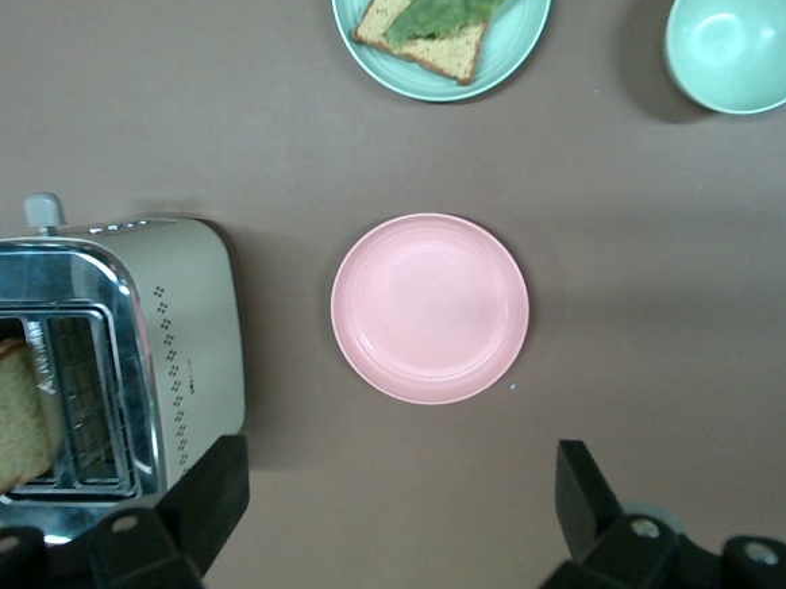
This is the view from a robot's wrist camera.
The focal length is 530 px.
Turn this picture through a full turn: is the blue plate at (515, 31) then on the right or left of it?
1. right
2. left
1. right

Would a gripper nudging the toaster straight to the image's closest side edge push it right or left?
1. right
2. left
2. left

